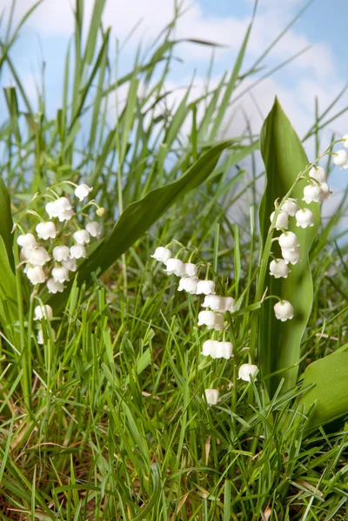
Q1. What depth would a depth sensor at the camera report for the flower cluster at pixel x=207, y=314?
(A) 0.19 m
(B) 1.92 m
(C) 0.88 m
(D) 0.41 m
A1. (D)

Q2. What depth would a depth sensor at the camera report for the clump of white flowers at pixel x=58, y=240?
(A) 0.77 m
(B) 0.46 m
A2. (B)

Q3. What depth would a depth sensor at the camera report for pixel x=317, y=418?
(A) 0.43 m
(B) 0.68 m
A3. (A)

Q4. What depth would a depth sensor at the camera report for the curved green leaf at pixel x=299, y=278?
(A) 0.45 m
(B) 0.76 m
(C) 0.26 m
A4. (A)

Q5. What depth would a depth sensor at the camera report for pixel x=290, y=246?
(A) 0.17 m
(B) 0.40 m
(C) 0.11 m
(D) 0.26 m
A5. (B)

